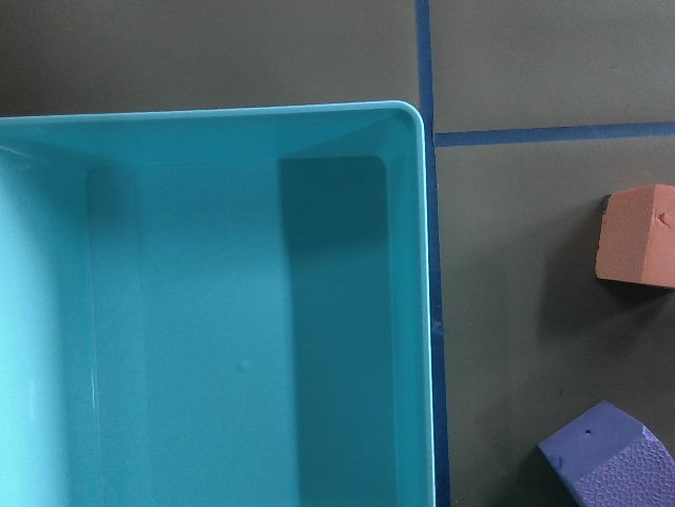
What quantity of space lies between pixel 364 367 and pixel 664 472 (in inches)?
7.96

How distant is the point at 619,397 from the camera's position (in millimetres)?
364

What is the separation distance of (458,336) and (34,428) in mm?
296

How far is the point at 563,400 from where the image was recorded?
1.197ft

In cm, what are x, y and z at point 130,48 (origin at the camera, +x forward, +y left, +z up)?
(36.3, 15.4, 15.4)

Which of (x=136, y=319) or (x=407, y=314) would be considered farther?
(x=136, y=319)

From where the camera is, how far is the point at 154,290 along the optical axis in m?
0.366

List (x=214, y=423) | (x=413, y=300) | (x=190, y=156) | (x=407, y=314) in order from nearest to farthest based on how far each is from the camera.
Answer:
1. (x=413, y=300)
2. (x=407, y=314)
3. (x=190, y=156)
4. (x=214, y=423)

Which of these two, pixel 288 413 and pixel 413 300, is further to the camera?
pixel 288 413

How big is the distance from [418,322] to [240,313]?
14.8 centimetres

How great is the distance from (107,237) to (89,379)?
107 mm

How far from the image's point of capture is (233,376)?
0.367 metres

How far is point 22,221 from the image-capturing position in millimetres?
311

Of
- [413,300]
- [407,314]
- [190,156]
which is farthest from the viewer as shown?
[190,156]

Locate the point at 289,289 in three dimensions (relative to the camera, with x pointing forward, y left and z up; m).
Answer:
(0.364, 0.036, -0.025)

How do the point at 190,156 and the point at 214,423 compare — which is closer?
the point at 190,156

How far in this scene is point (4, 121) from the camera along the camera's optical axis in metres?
0.269

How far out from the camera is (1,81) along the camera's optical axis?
36.5 centimetres

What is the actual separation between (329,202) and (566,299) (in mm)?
189

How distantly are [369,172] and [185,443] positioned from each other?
0.245 metres

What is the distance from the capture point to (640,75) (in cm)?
35.6

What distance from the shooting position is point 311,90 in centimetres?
36.1

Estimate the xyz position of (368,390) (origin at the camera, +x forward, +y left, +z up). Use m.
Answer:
(0.366, -0.023, -0.100)
